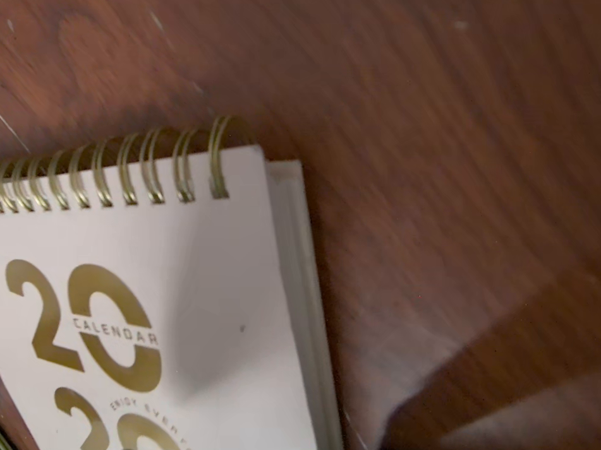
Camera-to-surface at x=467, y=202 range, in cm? 6.9cm.
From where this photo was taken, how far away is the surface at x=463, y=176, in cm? 6.8cm.
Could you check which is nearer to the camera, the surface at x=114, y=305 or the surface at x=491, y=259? The surface at x=491, y=259.
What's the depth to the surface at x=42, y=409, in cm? 15.8cm.
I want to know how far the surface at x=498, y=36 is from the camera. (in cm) 6.0cm.
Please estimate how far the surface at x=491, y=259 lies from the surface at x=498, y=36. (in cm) 3.1cm.
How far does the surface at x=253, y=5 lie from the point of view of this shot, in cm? 7.4cm.
